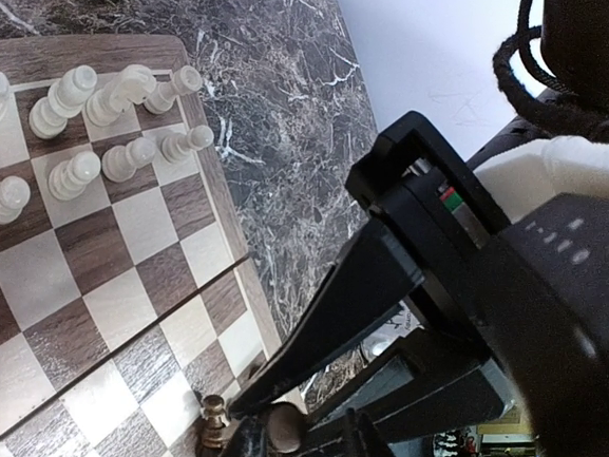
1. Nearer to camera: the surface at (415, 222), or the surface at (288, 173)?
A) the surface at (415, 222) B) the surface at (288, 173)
A) the surface at (415, 222)
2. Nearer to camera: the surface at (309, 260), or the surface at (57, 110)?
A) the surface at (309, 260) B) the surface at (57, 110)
B) the surface at (57, 110)
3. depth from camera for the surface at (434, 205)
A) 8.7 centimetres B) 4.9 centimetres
A) 8.7 centimetres
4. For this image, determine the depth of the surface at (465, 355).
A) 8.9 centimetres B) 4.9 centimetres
A) 8.9 centimetres
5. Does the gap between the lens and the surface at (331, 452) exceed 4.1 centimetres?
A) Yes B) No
A) Yes
